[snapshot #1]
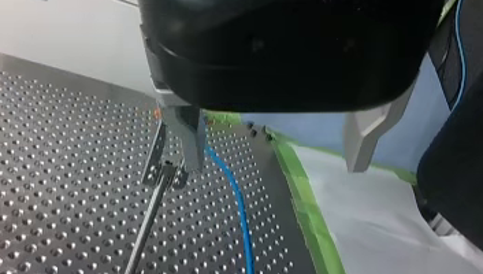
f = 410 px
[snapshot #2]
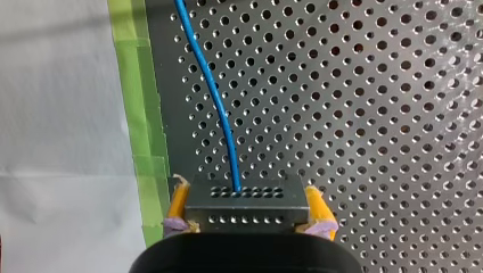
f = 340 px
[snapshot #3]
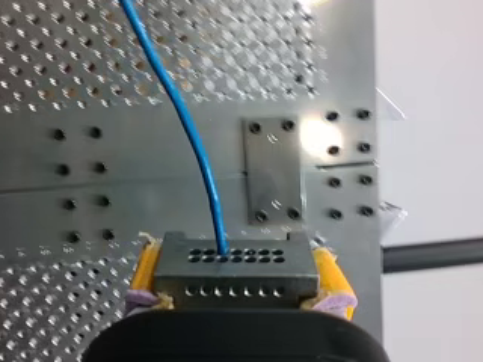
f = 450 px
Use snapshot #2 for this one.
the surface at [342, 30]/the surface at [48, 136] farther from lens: surface at [48, 136]
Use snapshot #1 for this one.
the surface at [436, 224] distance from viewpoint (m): 0.743
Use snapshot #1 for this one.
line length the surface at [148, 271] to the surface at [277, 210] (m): 0.210
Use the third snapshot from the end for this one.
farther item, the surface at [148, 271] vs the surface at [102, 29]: surface at [102, 29]
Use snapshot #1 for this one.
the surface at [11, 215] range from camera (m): 0.362
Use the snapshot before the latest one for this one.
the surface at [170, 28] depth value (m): 0.341
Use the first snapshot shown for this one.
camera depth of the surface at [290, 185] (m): 0.597
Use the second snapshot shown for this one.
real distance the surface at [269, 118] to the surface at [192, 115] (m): 0.083
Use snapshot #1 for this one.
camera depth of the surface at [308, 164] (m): 0.687
